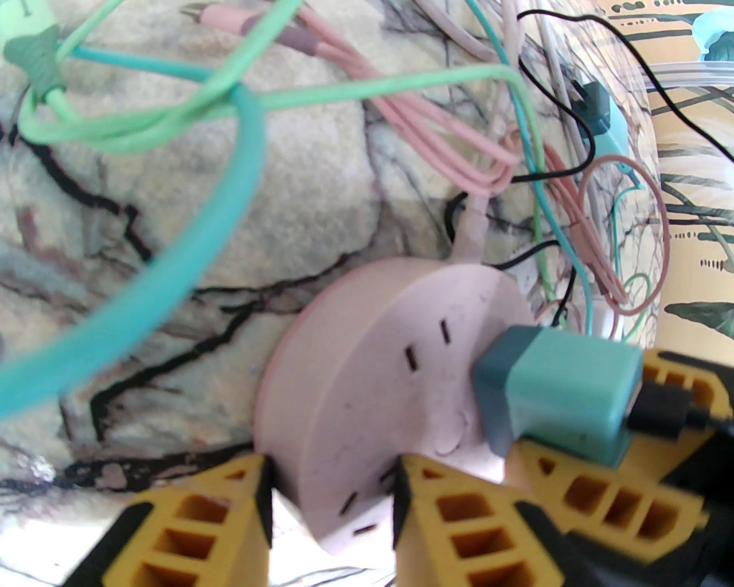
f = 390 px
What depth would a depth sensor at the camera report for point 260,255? Somewhere near 97 mm.
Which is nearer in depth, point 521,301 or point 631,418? Point 631,418 is closer.
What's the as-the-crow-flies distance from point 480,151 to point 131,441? Around 153 mm.
